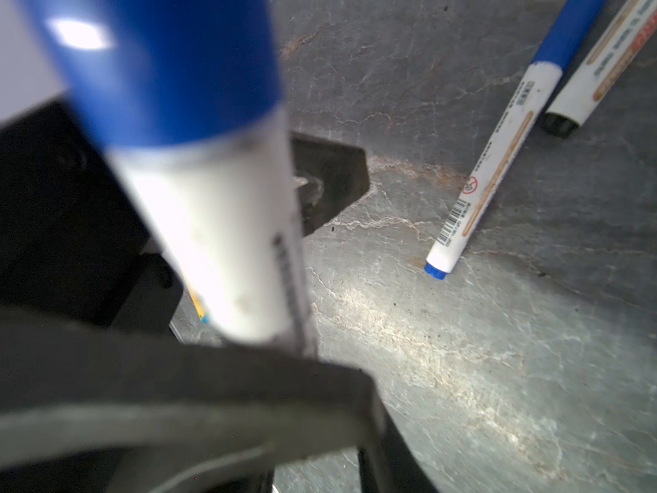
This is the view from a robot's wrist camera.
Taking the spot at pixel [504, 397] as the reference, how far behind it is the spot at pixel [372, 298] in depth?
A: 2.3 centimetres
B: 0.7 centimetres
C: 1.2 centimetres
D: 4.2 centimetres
D
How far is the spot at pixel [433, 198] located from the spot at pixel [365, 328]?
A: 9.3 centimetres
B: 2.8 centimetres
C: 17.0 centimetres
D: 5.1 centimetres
A
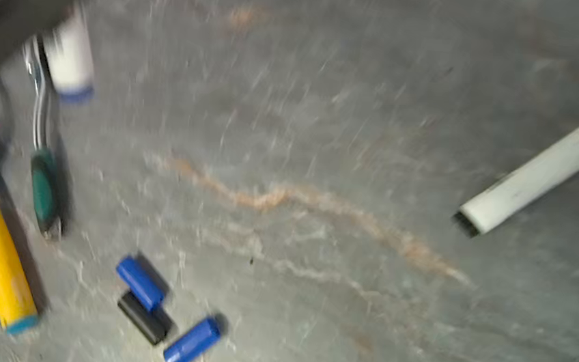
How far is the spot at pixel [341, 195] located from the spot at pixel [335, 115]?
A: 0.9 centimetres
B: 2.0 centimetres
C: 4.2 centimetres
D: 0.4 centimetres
C
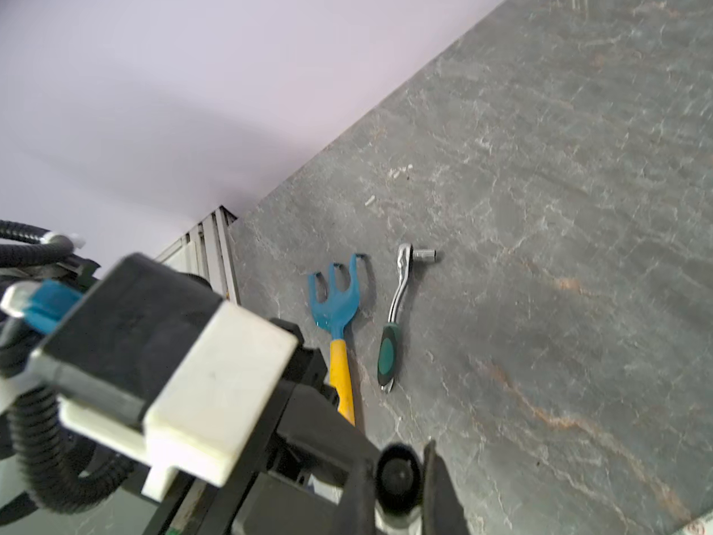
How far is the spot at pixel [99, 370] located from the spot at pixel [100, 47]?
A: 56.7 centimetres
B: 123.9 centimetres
A
